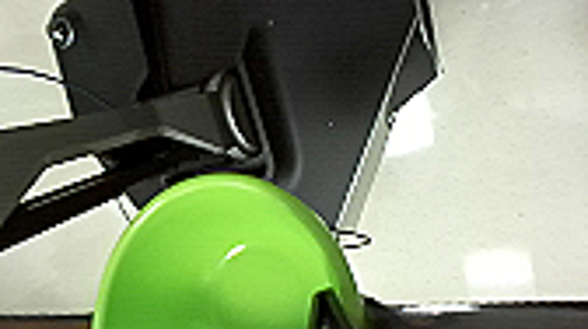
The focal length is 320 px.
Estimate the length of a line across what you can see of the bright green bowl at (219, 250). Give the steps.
Real span ≈ 12.4 cm
Edge pixels: (113, 250), (341, 250)
Apparent span = 341 - 113 = 228 px
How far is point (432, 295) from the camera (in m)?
0.778
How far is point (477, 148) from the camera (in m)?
0.671
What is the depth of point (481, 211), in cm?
69.8
